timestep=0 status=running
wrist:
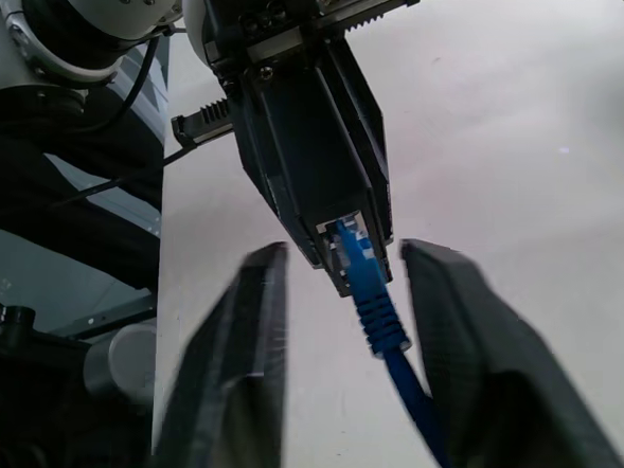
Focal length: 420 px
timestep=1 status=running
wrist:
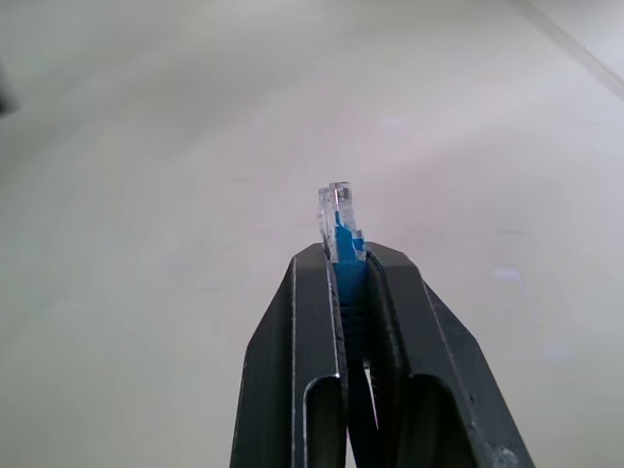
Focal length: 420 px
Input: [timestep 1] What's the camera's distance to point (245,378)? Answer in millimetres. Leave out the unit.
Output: 62
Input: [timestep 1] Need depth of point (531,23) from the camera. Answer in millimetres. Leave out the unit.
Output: 235
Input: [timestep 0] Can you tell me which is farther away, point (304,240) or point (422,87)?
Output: point (422,87)
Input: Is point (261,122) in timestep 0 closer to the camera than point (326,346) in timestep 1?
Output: no
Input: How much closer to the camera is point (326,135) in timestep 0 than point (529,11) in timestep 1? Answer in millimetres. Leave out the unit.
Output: 129
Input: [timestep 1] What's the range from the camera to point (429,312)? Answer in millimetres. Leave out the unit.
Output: 67
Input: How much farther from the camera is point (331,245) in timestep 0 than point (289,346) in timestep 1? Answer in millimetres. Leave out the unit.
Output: 45
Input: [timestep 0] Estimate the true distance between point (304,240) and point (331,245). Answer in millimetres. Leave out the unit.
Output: 8
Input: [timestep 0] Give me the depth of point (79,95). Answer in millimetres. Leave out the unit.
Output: 243
